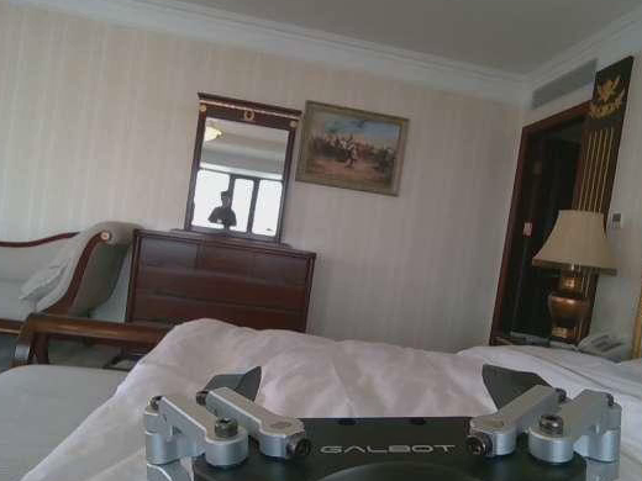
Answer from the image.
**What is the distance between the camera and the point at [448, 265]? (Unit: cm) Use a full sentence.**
The distance from the camera to the point at [448, 265] is 389.4 cm.

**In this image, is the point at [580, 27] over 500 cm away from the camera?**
no

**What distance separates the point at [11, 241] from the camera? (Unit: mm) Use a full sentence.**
The point at [11, 241] lies at roughly 3505 mm from the camera.

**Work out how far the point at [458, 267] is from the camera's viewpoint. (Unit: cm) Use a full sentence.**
The camera sees the point at [458, 267] at a depth of 390.3 cm.

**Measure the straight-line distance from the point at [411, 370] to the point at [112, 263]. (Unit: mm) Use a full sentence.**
The direct distance between the point at [411, 370] and the point at [112, 263] works out to 2440 mm.

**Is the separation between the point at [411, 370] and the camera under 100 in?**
yes

